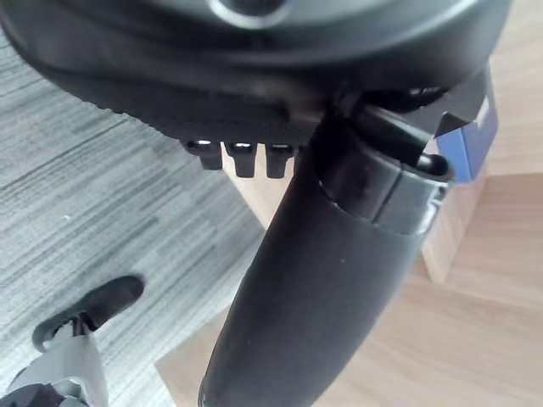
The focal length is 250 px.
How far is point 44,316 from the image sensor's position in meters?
0.470

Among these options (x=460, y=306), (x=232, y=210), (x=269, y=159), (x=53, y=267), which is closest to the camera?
(x=269, y=159)

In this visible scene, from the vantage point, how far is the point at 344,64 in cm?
4.0

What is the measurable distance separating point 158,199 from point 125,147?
127 mm

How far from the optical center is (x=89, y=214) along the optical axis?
1.662ft

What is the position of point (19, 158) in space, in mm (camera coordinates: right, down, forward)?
(-459, -103, 441)

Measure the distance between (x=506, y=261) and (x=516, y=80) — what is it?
34.8cm

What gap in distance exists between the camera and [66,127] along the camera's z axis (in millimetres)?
480

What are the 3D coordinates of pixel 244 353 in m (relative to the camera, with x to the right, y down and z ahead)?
(-0.009, 0.034, 0.064)

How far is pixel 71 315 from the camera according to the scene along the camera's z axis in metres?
0.470

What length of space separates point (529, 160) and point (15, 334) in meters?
1.070

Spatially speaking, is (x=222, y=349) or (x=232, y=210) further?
(x=232, y=210)

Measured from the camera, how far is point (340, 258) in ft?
0.171

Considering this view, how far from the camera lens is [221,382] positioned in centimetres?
7.2

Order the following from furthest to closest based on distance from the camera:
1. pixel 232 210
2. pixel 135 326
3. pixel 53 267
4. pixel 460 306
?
pixel 232 210, pixel 135 326, pixel 53 267, pixel 460 306

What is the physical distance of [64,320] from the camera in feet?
1.526

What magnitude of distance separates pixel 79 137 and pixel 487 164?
2.880ft

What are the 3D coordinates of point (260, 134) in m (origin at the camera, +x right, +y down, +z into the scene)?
(-0.006, -0.025, 0.077)

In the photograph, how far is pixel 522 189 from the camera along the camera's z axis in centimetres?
52.4

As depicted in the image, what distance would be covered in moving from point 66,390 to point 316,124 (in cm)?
41.2

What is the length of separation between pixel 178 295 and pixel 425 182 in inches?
26.21

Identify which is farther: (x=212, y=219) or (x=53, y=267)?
(x=212, y=219)

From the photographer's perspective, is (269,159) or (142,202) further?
(142,202)
